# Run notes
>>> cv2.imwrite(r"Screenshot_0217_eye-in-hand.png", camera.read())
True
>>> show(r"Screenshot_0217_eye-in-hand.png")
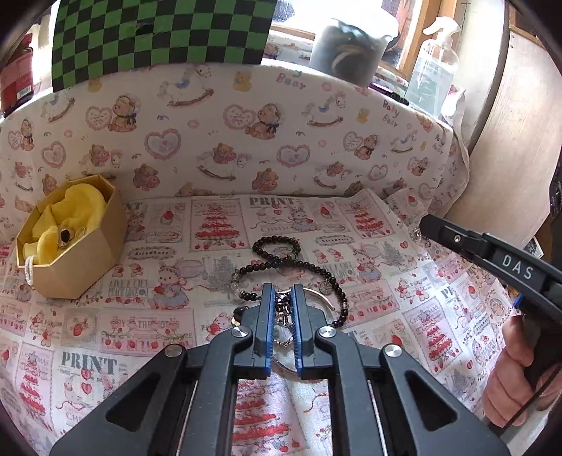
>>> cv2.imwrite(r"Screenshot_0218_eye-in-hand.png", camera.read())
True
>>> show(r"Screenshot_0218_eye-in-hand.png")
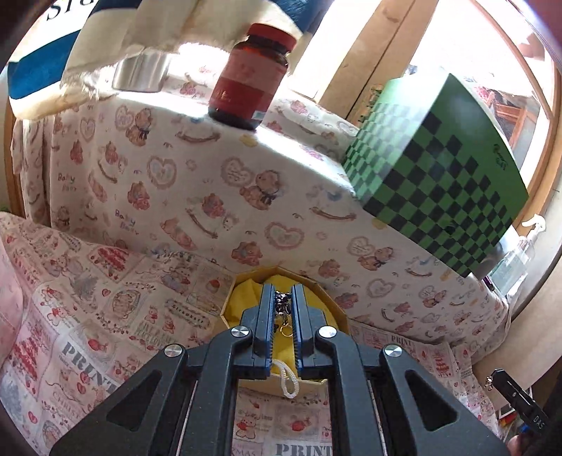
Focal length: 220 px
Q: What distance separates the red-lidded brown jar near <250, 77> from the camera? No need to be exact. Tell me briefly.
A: Approximately 14 cm.
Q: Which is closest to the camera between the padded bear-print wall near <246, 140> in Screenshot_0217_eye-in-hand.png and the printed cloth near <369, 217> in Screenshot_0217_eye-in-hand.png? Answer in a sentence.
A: It's the padded bear-print wall.
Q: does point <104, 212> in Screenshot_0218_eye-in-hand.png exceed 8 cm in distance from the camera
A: Yes.
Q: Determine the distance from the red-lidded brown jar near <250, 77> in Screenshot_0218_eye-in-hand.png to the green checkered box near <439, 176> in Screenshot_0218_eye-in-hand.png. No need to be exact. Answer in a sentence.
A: I'd say 17 cm.
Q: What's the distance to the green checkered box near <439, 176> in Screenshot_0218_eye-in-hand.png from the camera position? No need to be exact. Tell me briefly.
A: About 13 cm from the camera.
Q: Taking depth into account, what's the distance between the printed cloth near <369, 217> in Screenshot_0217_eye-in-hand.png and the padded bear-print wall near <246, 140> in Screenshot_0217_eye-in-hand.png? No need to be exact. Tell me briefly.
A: About 17 cm, straight-line.
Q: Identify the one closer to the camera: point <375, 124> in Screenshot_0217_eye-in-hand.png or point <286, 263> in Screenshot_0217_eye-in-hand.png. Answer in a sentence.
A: Point <286, 263> in Screenshot_0217_eye-in-hand.png is closest.
